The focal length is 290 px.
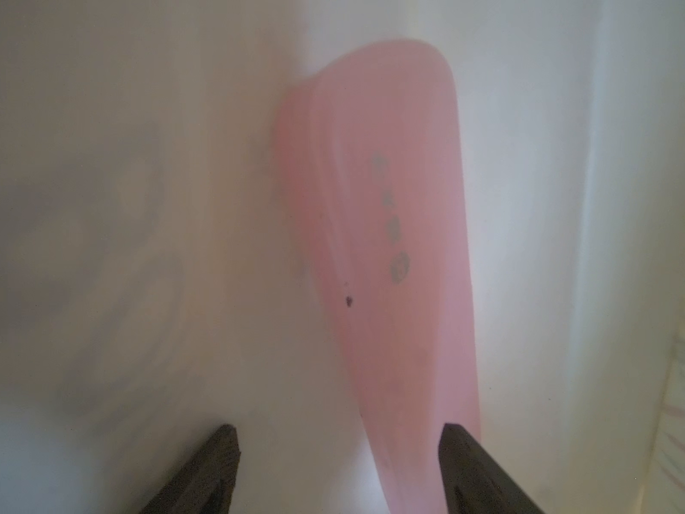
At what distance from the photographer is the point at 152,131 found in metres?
0.070

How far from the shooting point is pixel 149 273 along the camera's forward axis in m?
0.072

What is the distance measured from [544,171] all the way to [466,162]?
51 mm

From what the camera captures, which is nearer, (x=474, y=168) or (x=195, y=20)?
(x=195, y=20)

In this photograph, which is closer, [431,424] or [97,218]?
[97,218]

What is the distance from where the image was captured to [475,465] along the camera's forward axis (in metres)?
0.071

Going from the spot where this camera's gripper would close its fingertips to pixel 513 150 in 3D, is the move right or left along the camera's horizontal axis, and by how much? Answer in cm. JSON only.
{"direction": "right", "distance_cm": 7.7}

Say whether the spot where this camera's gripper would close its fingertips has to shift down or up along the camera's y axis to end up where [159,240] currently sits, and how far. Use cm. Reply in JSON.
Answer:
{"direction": "up", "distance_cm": 5.9}

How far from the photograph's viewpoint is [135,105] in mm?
68

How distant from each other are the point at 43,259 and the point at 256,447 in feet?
0.257

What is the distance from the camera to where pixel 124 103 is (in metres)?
0.067

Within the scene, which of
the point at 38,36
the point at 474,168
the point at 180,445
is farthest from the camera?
the point at 474,168

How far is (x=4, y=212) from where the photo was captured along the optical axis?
0.056 m

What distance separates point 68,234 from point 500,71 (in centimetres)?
15.4

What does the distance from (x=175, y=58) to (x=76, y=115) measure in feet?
0.084

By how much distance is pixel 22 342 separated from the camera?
0.191 feet

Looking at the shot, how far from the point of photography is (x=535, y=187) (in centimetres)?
14.2

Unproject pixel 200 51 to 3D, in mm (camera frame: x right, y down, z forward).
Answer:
(-37, -49, 75)

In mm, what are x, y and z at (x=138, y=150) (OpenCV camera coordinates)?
(-49, -24, 69)

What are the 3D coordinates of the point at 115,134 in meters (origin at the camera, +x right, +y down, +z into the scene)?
(-0.052, -0.026, 0.066)

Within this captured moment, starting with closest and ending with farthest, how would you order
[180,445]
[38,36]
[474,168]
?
1. [38,36]
2. [180,445]
3. [474,168]

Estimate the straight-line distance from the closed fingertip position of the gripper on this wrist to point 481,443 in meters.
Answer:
0.103

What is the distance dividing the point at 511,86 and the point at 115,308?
160 millimetres

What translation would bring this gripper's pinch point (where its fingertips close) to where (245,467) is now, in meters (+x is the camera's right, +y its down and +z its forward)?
(-0.032, 0.012, 0.002)

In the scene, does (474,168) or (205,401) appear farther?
(474,168)

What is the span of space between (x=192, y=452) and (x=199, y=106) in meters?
0.092

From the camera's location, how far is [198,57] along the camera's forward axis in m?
0.075
